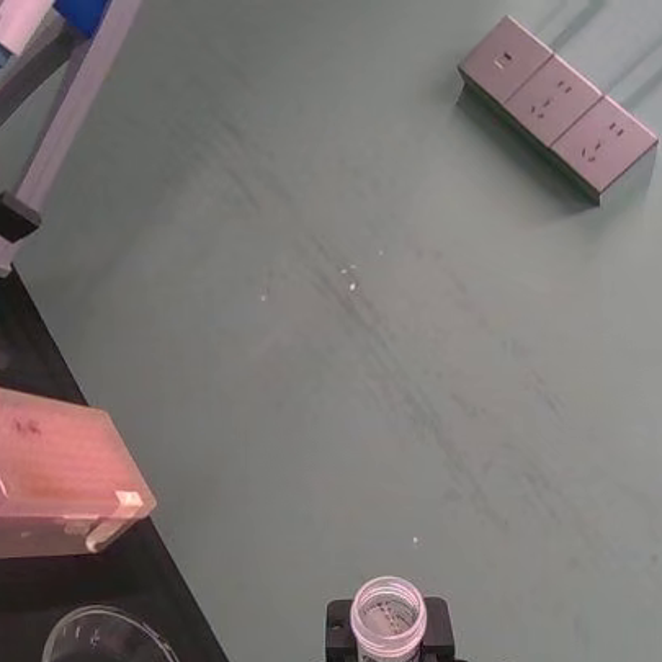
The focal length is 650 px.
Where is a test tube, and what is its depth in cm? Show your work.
Pixel: (388, 612)
Endpoints: (355, 635), (422, 635)
Size in pixels = 422 - 355 = 67 px
Actual size ≈ 1.5 cm
Distance from the camera = focal length × actual size / size in pixels = 650 × 1.5 / 67 = 14.6 cm
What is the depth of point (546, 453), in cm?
73.5
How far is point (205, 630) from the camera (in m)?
0.461
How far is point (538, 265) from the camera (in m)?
0.770
